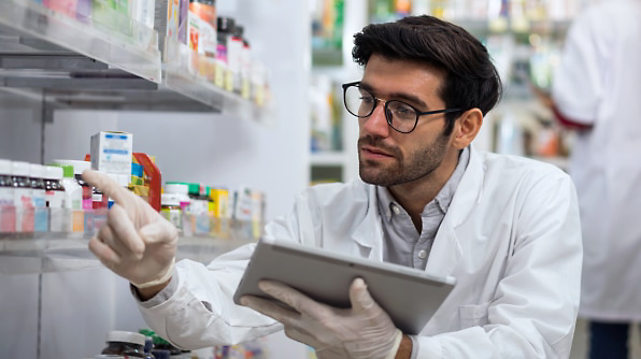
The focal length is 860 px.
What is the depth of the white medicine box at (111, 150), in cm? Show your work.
Opposite edges: (111, 131), (111, 173)
True span ≈ 7.9 cm
Span in pixels = 173 − 131 = 42 px
Distance = focal length × true span ÷ span in pixels = 860 × 7.9 ÷ 42 = 161.8 cm
